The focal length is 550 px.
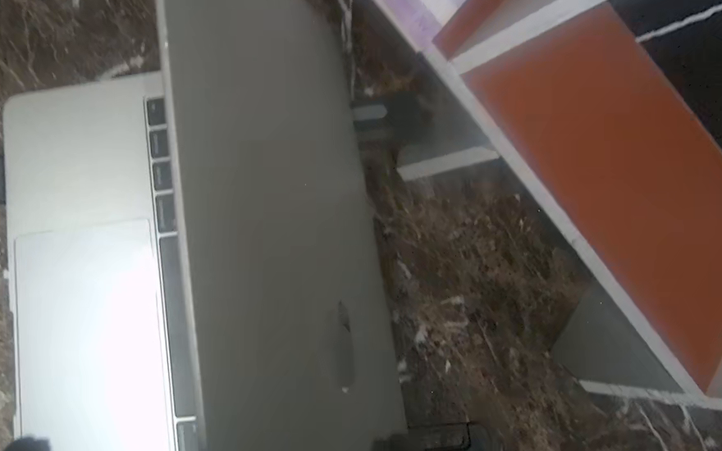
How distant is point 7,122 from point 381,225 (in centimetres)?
28.7

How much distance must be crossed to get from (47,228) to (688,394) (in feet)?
1.35

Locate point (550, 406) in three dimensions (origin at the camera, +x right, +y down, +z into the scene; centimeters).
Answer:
(14.1, 13.1, 52.7)

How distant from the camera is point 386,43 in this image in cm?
48.9

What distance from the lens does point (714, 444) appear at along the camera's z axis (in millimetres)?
625

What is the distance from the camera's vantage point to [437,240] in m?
0.49

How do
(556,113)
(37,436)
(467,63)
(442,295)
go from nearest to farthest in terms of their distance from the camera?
(37,436), (467,63), (556,113), (442,295)

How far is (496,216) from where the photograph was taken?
1.732ft

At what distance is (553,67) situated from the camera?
40.1 cm

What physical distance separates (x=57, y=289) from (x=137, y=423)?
8.4 centimetres

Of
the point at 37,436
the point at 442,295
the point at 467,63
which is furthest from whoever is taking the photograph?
the point at 442,295

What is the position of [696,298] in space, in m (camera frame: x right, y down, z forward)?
(0.202, 0.038, 0.434)

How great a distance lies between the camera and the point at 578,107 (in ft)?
1.33

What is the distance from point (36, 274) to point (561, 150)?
0.33 m

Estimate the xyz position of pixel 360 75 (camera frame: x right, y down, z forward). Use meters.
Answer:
(-0.002, -0.117, 0.470)

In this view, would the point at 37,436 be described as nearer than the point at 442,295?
Yes

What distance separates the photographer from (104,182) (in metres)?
0.30

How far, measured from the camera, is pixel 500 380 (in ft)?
1.65

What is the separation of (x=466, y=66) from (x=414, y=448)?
283mm

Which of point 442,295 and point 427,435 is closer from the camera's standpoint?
point 427,435

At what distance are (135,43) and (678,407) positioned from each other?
555mm

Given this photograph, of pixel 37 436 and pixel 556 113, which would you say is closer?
pixel 37 436

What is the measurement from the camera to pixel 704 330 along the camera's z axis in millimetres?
433
